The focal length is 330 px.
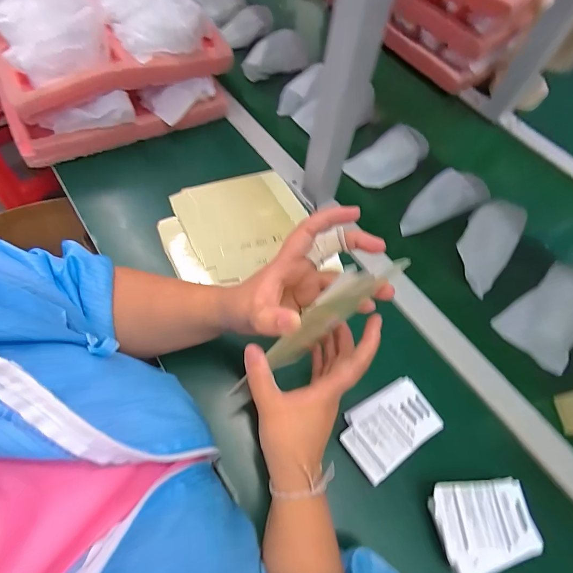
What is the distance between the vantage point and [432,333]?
46.5 centimetres

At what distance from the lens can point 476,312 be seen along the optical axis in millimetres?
471

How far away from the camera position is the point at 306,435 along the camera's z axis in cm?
24.0

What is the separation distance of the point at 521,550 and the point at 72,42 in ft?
2.601

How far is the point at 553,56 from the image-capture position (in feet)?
2.034

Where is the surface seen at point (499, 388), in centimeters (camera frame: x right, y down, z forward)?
(28.4, 13.9, 44.7)

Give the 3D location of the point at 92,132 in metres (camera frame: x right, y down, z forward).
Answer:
(-0.299, -0.232, 0.515)

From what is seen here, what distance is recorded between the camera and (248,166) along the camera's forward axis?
571mm

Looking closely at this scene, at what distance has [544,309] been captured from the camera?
0.443 m

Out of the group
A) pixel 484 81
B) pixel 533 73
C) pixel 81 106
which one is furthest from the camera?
pixel 484 81

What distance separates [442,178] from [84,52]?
1.749ft

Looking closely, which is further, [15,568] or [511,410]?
[511,410]

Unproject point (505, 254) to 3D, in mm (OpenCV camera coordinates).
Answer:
(293, -39, 466)

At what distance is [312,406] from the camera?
0.247m

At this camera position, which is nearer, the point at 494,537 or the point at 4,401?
the point at 4,401

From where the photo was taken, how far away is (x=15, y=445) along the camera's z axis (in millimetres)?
154

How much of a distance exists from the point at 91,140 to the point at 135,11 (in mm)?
204

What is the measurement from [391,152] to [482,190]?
148 mm

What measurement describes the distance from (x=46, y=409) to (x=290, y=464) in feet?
0.541

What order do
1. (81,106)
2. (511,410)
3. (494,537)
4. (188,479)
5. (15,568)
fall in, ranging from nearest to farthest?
1. (15,568)
2. (188,479)
3. (494,537)
4. (511,410)
5. (81,106)

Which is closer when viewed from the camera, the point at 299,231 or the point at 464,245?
the point at 299,231

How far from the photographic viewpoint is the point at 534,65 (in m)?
0.632

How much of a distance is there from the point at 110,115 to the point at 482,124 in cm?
66.0
